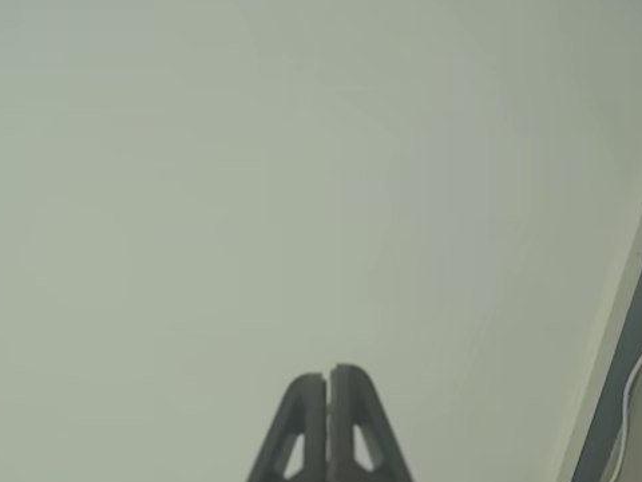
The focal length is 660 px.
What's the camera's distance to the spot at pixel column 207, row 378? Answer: 79.3 cm.
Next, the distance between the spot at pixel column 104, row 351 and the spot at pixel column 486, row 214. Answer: 47.2 cm.
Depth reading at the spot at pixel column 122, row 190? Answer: 70.0 cm.
